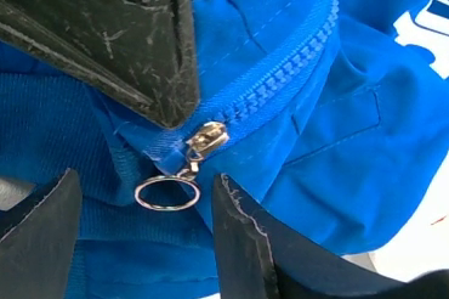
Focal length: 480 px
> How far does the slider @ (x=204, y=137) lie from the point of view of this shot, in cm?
13.5
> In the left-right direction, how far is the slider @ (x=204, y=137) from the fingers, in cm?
right by 1.7
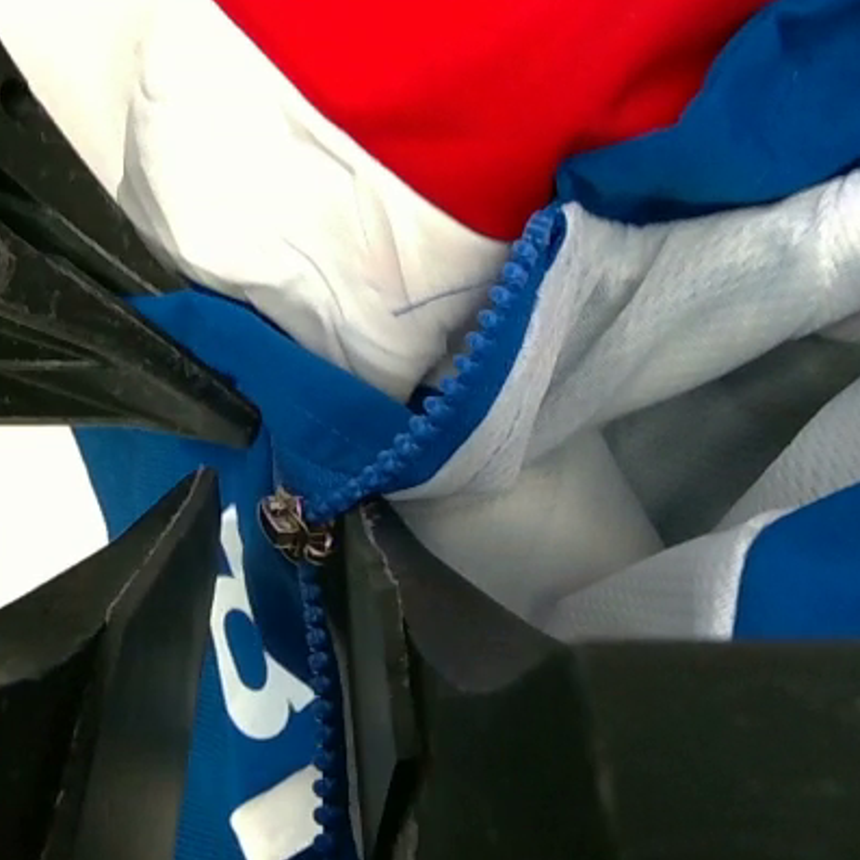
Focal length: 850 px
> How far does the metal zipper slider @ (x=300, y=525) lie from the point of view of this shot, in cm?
14.1
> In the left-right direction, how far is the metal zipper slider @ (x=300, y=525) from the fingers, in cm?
right by 0.4
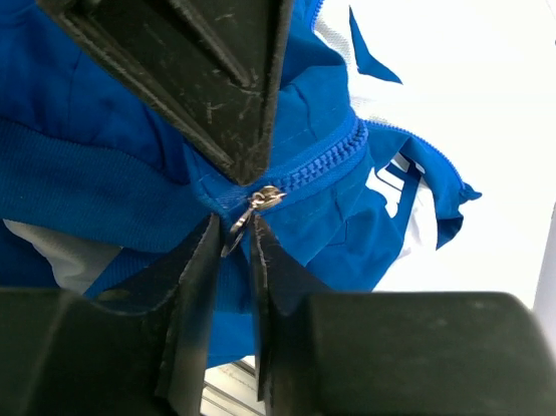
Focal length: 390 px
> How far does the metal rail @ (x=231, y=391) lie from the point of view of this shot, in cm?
27.5
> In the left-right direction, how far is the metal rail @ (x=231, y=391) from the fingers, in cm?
left by 0.8
